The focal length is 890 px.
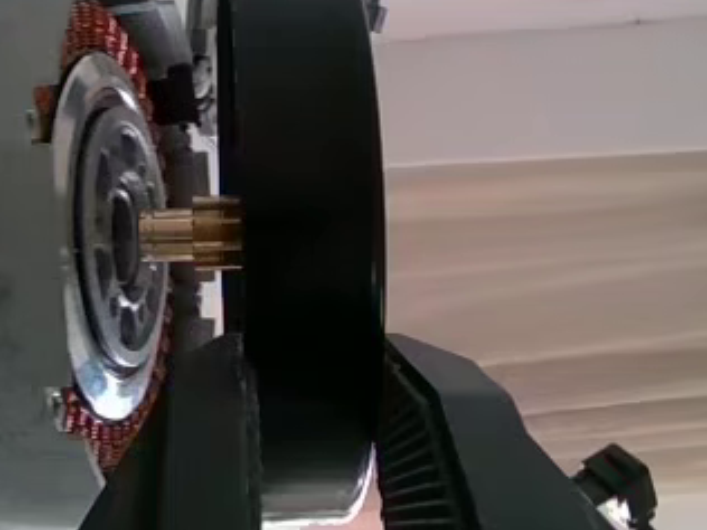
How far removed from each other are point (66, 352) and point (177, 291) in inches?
2.64

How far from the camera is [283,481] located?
0.321 feet

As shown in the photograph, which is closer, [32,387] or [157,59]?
[32,387]

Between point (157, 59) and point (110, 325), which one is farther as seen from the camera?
point (157, 59)

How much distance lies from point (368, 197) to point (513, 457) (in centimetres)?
3.2

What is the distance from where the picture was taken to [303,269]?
0.298 ft

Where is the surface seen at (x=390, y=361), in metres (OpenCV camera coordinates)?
(0.004, 0.010, 0.090)

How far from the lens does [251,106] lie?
0.10 meters

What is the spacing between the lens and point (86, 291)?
0.13 m

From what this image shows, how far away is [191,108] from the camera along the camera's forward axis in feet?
0.61

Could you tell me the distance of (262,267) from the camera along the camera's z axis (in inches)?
3.60

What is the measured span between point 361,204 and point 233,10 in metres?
0.03

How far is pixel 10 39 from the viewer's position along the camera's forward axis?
4.46 inches

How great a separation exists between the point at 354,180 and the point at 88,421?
6.1 centimetres

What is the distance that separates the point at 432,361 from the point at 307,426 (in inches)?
0.65

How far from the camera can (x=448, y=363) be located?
8.6 centimetres

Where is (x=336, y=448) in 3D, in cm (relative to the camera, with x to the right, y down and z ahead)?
(-0.2, 2.0, 9.5)

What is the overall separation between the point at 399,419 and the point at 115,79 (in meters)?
0.09

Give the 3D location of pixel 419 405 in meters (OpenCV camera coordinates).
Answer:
(0.006, 0.013, 0.079)

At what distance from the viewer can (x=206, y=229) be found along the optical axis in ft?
0.38
